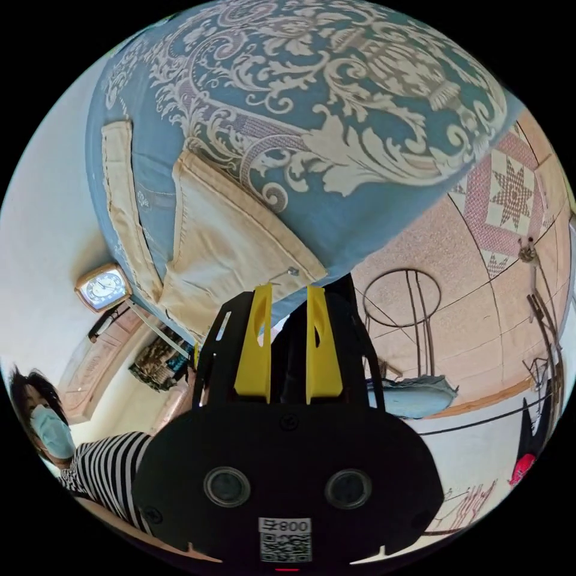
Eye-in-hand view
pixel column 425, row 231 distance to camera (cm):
56.3
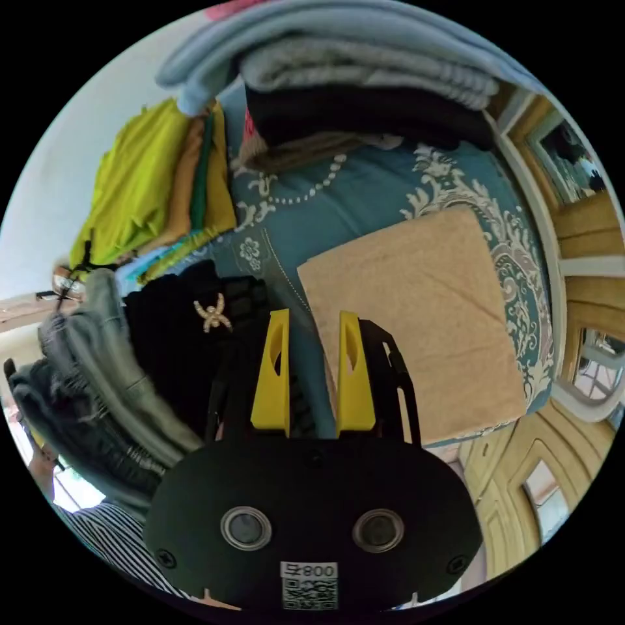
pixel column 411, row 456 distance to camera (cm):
4.4
